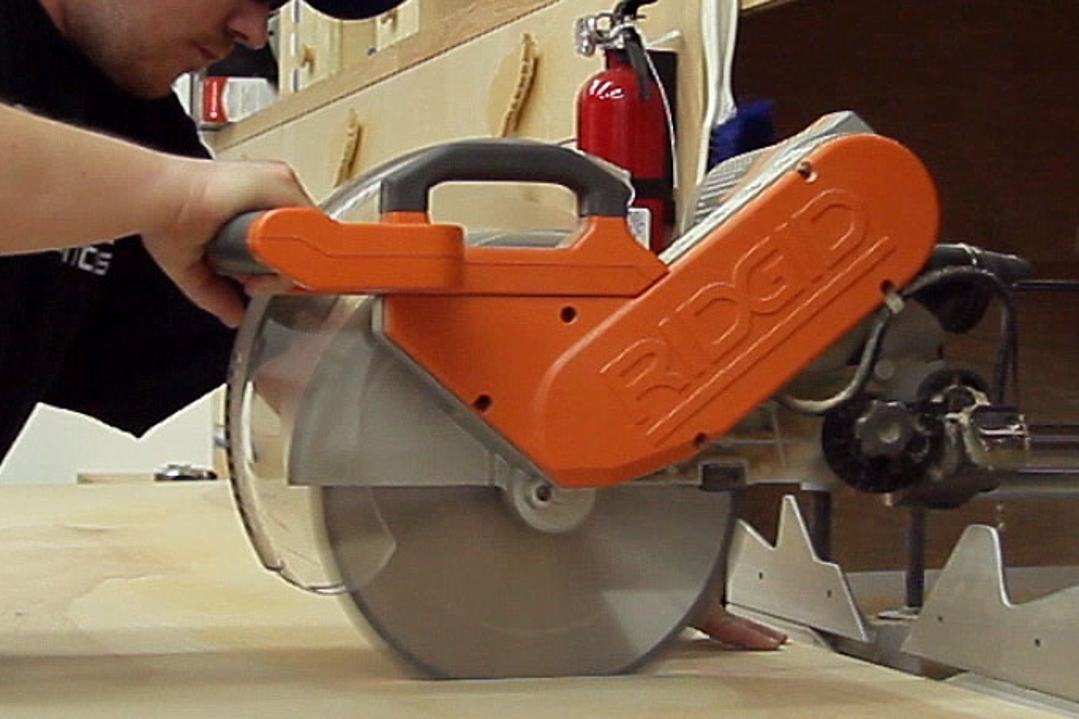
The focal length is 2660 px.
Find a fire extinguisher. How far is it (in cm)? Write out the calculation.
Position in the image: (627, 116)
Endpoints: (607, 11), (656, 248)
Size in pixels = √((656 - 607)² + (248 - 11)²) = 242 px
Real size ≈ 21.3 cm
Depth = focal length · real size / size in pixels = 2660 · 21.3 / 242 = 234.1 cm
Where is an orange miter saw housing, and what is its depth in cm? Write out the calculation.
Position in the image: (610, 297)
Endpoints: (221, 267), (920, 267)
Size in pixels = 920 - 221 = 699 px
Real size ≈ 42.3 cm
Depth = focal length · real size / size in pixels = 2660 · 42.3 / 699 = 161.0 cm
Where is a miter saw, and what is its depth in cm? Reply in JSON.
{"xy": [667, 397], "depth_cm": 161.6}
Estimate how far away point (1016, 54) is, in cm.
239.8
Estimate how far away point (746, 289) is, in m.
1.621
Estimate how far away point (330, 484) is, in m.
1.643
